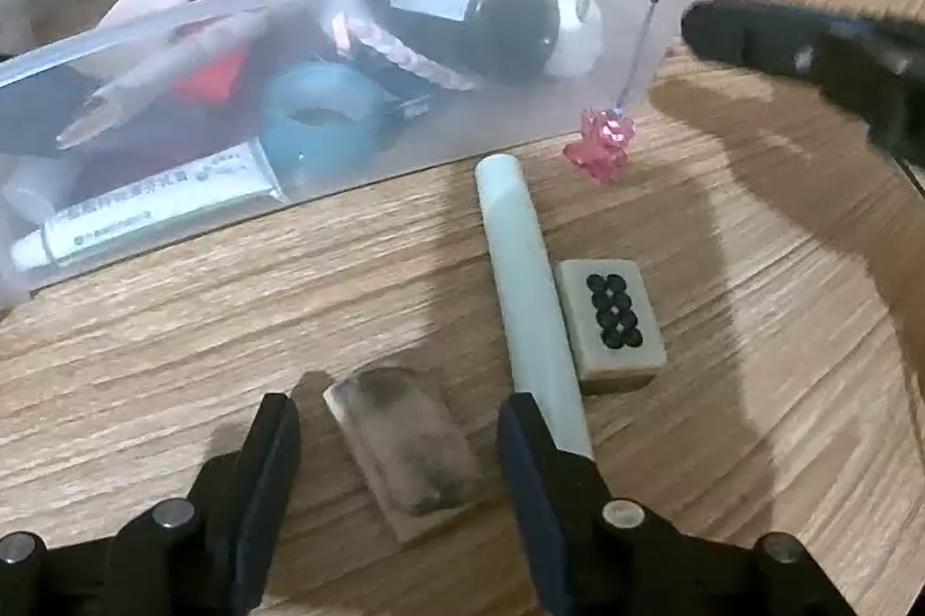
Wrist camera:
Q1. Using a depth slice that isolates whichever of the pink charm and the smudged grey eraser is nearer, would the slice contain the smudged grey eraser? Answer in JSON.
A1. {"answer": "yes"}

Q2. If the column index for the smudged grey eraser were accidentally copied from the mahjong tile at (612, 328), would it be too small or too large, with columns numbered left to right? Answer in JSON.
A2. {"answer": "too large"}

Q3. Suppose the smudged grey eraser is dragged straight away from the mahjong tile at (612, 328). Which way does it move in the camera's view, left or right? Answer in JSON.
A3. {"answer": "left"}

Q4. A rope from the camera is just long enough to reach the smudged grey eraser. Would it reach the pink charm too? Answer in JSON.
A4. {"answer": "no"}

